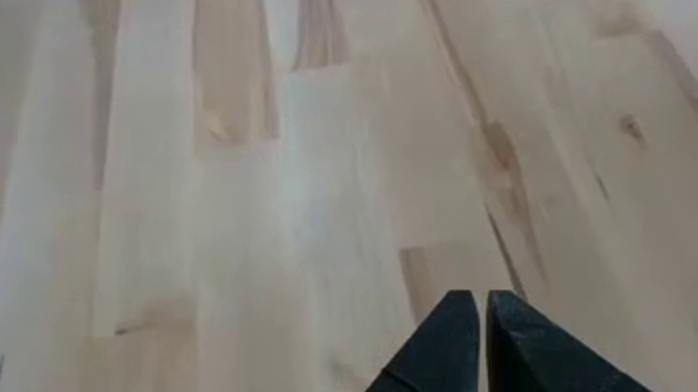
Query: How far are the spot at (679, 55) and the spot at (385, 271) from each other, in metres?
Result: 0.203 m
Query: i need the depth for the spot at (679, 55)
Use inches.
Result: 13.3 in
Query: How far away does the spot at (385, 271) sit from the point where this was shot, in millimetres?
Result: 278 mm
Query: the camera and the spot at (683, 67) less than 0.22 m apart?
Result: No
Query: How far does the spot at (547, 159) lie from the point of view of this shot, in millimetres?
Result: 304 mm
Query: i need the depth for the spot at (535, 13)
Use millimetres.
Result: 371 mm
